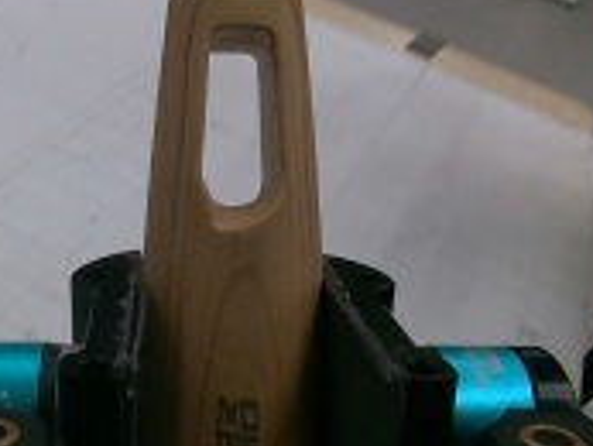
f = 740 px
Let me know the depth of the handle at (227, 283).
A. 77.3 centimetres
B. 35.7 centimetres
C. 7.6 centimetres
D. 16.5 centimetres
C.
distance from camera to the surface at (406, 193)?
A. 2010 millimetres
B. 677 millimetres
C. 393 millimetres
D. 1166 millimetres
C.
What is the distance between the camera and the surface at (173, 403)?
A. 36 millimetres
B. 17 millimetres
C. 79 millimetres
C.
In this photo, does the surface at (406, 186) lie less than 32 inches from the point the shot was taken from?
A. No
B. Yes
B.
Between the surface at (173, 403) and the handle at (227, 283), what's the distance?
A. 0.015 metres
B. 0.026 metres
A.
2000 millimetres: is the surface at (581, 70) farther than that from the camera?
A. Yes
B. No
A.
